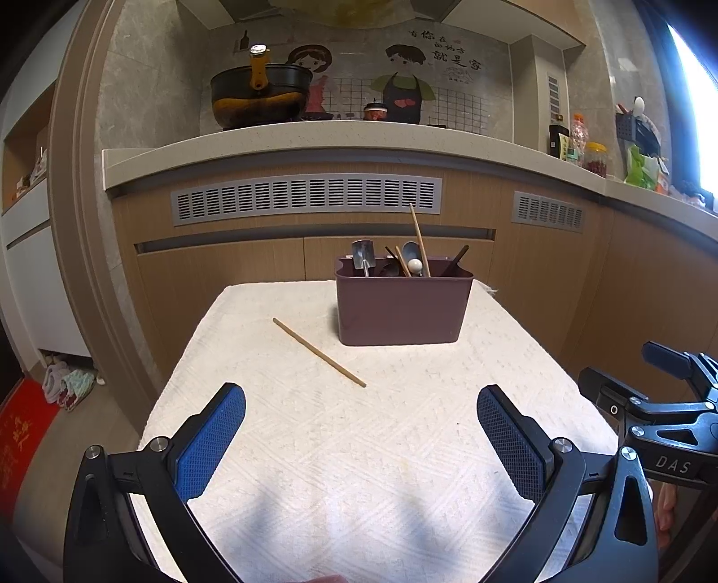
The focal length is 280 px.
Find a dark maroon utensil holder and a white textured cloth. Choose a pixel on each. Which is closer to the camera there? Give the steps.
Dark maroon utensil holder: at (400, 305), depth ≈ 36.1 cm
White textured cloth: at (359, 449), depth ≈ 23.8 cm
Depths: 23.8 < 36.1
Answer: white textured cloth
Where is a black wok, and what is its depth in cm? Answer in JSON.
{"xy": [260, 97], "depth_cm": 53.0}
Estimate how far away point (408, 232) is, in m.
0.582
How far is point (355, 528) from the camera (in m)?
0.165
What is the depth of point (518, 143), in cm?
94.8
